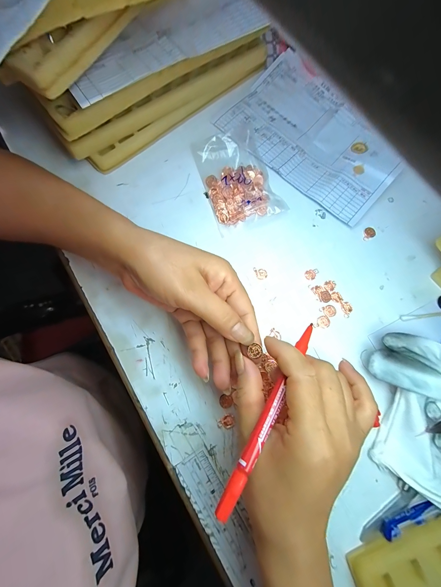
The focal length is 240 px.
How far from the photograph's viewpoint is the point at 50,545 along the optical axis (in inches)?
6.29

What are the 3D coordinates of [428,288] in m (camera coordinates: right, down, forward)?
(0.221, -0.005, 0.258)

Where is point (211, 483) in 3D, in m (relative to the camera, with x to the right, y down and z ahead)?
(-0.008, 0.162, 0.206)

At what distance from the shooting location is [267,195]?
0.26 metres

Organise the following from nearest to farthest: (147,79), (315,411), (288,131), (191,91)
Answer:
(315,411) → (147,79) → (191,91) → (288,131)

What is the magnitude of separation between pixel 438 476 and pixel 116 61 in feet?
1.48

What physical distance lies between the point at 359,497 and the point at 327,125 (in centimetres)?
39.3

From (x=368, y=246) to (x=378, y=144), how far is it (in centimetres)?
12.6

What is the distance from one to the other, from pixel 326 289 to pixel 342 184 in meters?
0.12

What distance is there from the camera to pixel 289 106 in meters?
0.30

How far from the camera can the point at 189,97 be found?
0.883 feet

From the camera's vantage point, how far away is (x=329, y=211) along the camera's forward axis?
267 millimetres

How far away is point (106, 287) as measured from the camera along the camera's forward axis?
9.52 inches

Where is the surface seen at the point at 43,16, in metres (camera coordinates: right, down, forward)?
(-0.115, -0.180, 0.157)

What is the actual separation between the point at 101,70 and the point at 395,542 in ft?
1.54

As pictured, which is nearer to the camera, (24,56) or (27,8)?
(27,8)

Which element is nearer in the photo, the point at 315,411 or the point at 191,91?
the point at 315,411

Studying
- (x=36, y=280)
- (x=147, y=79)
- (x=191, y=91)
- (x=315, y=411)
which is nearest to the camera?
(x=315, y=411)

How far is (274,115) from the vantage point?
29.9cm

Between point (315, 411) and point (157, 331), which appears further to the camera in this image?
point (157, 331)

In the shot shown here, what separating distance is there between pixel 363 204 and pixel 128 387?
0.31 metres

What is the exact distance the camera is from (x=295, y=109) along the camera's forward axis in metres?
0.30

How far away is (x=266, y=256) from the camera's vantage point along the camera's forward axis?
10.06 inches
